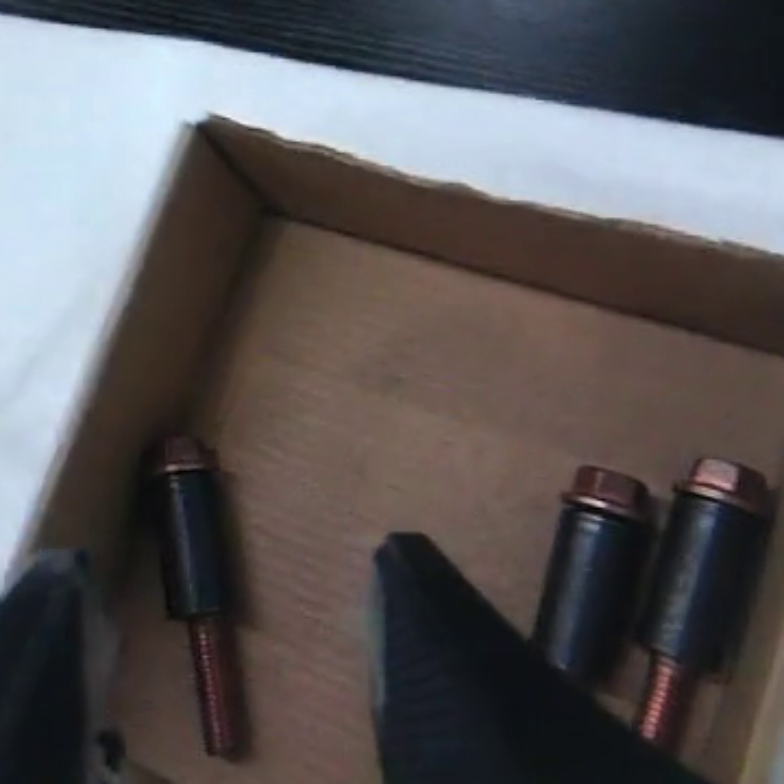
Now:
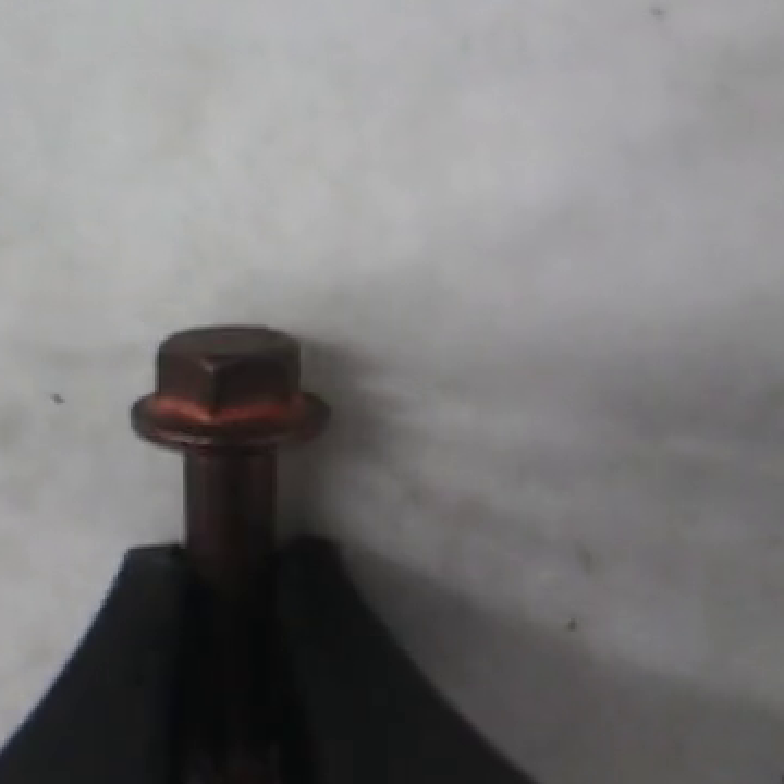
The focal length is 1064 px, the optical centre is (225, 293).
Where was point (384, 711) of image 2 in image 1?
on the gripper
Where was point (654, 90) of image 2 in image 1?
out of view
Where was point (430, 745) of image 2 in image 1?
on the gripper
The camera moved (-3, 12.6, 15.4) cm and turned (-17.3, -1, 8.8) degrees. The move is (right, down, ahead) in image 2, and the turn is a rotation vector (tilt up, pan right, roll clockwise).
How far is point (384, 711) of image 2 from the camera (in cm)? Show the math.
In image 1: it moves with the camera, so can't triangulate
Depth by eye ≈ 7.8 cm
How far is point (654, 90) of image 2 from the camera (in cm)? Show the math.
In image 1: out of view, so can't triangulate
Depth by eye ≈ 10.7 cm
